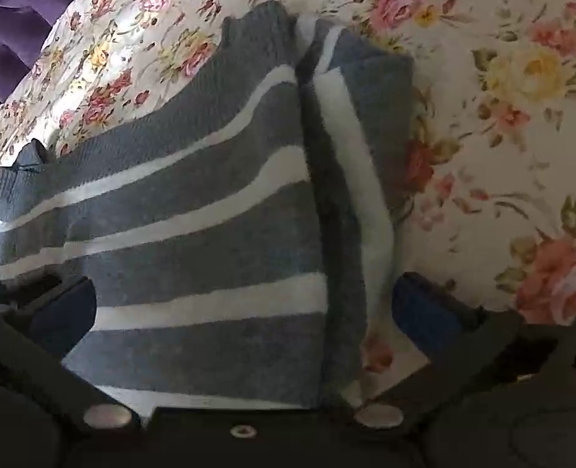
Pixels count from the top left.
Input: So how much further back is point (157, 242) than point (544, 277), then?
Output: 8 centimeters
Input: how far away is point (157, 242) from point (544, 277)
Output: 15 centimeters
Input: Say whether point (343, 184) sits closer to the lens than point (510, 187) does.
Output: No
Input: What depth would a depth sensor at the camera report for point (269, 241)?
Output: 16 centimeters
Input: What distance is point (266, 265) from the camera at?
Output: 16 centimeters
Input: what is distance of point (565, 77) to the camera
Output: 12 centimeters
